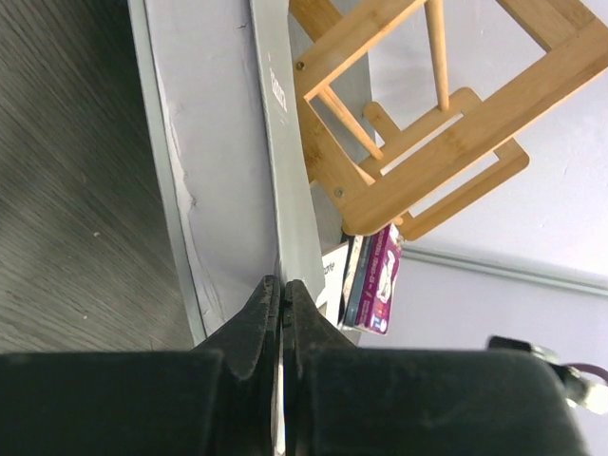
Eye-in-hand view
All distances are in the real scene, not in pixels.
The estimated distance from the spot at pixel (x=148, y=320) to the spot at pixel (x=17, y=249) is 10.6 centimeters.
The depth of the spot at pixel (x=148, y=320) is 26.2 centimeters.
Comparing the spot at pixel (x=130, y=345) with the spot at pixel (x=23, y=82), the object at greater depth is the spot at pixel (x=130, y=345).
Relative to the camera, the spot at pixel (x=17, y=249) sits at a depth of 17.3 centimeters.
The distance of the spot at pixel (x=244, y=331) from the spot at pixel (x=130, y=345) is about 19.6 centimeters.
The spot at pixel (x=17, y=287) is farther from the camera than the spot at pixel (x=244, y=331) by 8.8 centimeters.
